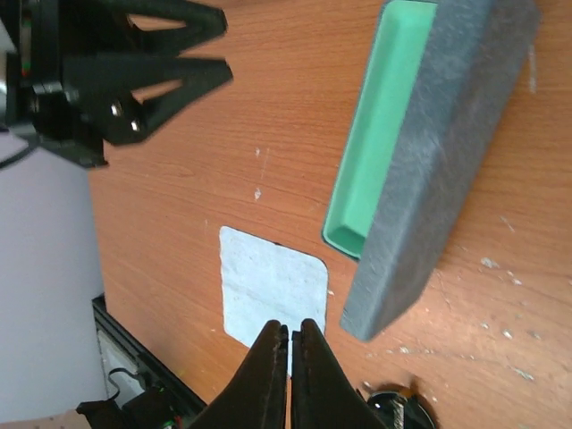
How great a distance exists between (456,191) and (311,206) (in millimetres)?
133

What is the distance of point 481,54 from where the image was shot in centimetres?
11.7

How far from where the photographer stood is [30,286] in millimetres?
640

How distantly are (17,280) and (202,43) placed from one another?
636mm

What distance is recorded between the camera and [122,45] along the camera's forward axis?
205 mm

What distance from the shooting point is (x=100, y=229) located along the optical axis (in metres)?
0.614

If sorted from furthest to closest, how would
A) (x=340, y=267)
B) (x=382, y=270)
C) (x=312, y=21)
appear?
(x=340, y=267) → (x=312, y=21) → (x=382, y=270)

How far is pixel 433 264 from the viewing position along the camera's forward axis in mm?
195

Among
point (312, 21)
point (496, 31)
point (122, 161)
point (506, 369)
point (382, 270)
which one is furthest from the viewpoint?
point (122, 161)

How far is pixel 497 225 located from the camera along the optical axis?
0.641ft

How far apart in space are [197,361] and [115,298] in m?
0.257

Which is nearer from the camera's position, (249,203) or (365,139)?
(365,139)

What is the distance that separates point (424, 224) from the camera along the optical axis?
0.503 feet

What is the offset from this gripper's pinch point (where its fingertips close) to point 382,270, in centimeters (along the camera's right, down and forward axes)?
(4.2, -0.7, 5.9)

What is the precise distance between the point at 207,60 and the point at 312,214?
145 mm

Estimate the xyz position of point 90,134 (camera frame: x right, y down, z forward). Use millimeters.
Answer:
(-110, -44, 195)

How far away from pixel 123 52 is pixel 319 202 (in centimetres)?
16.7

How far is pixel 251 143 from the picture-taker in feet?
1.026

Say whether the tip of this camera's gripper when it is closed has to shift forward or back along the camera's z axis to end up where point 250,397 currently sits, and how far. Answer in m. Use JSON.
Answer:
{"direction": "back", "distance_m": 0.039}

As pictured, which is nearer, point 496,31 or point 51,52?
point 496,31

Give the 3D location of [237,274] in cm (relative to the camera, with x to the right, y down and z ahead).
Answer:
(-5.1, 6.5, 36.9)

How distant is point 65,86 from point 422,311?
24.4 centimetres

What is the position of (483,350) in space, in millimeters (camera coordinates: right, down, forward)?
(123, 86, 215)

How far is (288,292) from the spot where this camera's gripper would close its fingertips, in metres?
0.231

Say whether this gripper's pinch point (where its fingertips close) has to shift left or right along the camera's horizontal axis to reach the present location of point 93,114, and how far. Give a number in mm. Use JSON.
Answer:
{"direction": "left", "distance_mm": 99}

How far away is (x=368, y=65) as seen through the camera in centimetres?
20.8

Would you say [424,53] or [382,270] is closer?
[424,53]
